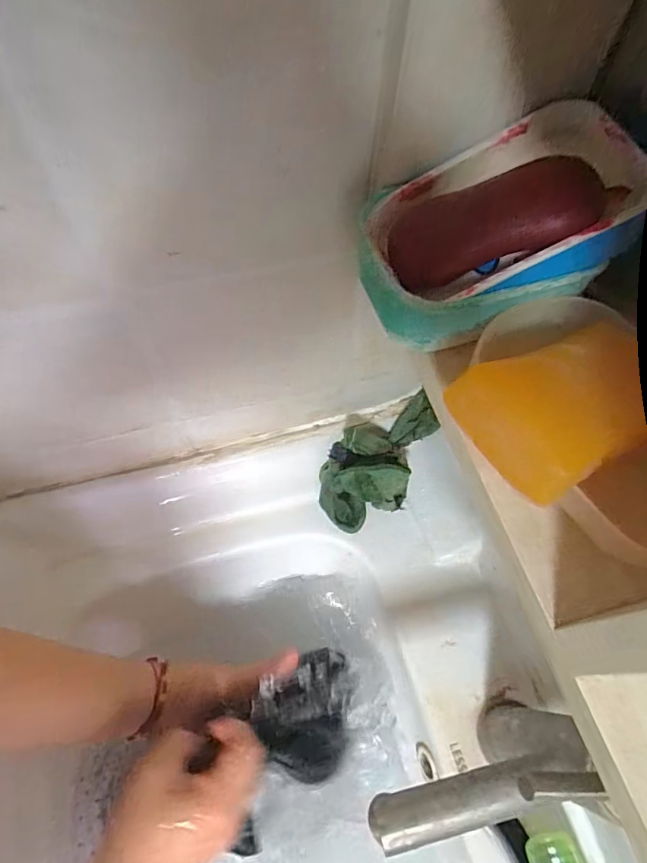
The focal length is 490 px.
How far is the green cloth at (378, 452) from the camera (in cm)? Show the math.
Edge pixels: (420, 389), (353, 533)
Actual size ~ 15.4 cm
Size in the image = sqrt((420 - 353)**2 + (533 - 389)**2) = 159 px
Distance from the camera = focal length * actual size / size in the image = 490 * 15.4 / 159 = 47.5 cm
